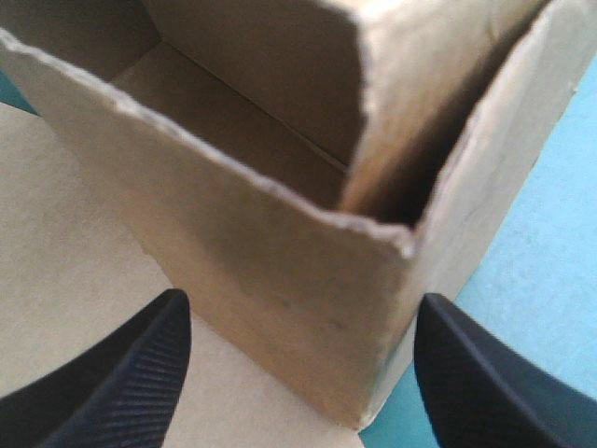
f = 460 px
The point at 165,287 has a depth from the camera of 263 mm.
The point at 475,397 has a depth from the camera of 86 mm.
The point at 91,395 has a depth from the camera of 72 mm.
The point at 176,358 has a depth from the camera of 110 mm.
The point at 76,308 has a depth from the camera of 266 mm.
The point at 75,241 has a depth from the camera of 286 mm.
